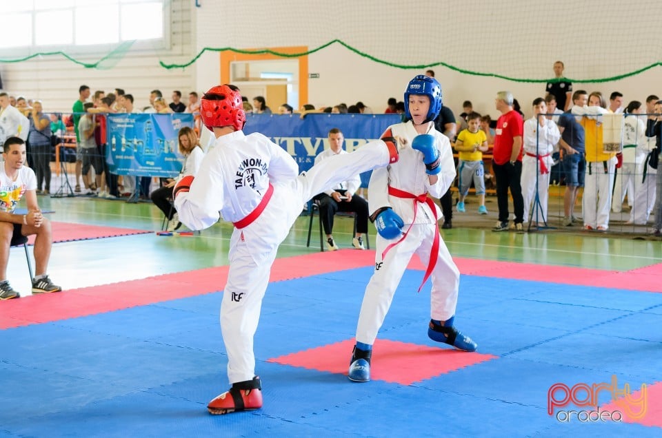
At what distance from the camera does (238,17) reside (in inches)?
741

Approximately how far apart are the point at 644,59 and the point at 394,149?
10691 millimetres

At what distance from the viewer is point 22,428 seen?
3752mm

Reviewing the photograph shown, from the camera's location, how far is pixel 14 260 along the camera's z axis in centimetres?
859

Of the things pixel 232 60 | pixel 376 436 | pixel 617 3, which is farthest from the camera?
pixel 232 60

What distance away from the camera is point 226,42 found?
18.9 m

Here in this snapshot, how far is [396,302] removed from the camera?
6.51m

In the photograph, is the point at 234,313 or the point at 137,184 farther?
the point at 137,184

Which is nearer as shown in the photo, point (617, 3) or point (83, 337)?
point (83, 337)

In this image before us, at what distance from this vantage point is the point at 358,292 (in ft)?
22.6

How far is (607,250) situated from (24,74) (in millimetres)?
18794

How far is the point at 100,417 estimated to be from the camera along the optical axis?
3900mm

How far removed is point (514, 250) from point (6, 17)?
1922 centimetres

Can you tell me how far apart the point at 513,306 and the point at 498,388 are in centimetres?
211

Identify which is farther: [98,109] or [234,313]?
[98,109]

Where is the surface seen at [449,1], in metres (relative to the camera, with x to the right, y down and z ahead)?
(2.39, -4.38, 15.86)

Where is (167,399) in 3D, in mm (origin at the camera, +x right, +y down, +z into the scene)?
(-862, 952, 4156)

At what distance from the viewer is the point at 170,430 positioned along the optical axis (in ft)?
12.2

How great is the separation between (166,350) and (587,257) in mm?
5514

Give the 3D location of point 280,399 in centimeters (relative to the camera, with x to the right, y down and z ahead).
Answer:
(-27, 95, 414)

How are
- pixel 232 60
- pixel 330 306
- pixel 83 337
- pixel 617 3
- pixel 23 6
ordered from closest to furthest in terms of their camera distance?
pixel 83 337 → pixel 330 306 → pixel 617 3 → pixel 232 60 → pixel 23 6

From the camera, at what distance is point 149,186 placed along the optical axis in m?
15.2

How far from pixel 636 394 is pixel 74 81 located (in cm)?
2021
